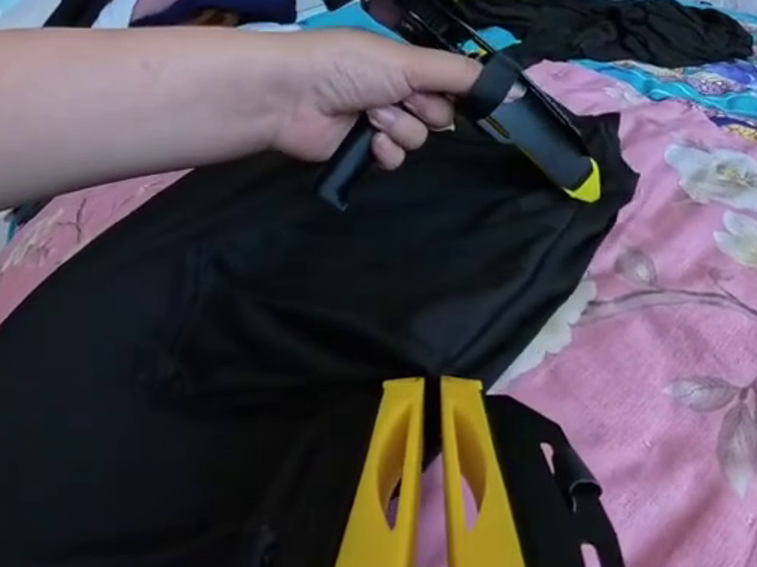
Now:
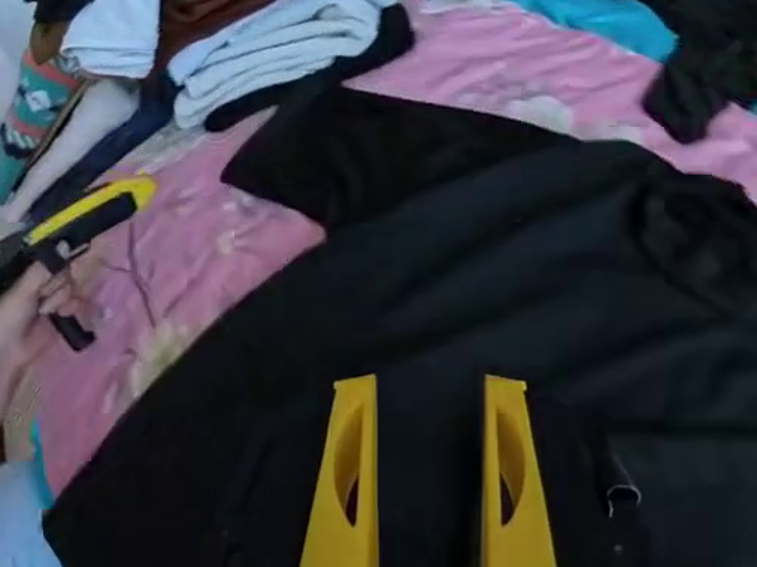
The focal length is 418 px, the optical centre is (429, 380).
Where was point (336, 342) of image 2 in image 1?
[190, 211]
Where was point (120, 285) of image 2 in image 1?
[68, 233]
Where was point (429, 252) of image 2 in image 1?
[265, 156]
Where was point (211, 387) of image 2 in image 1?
[102, 251]
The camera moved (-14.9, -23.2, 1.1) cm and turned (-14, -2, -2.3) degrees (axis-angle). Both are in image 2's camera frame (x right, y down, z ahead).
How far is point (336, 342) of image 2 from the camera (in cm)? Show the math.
Match in image 1: (190, 211)
Lens distortion: too large to triangulate
Estimated depth ≈ 30.3 cm
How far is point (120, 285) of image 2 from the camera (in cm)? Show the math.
Match in image 1: (68, 233)
Lens distortion: too large to triangulate
Estimated depth ≈ 39.0 cm
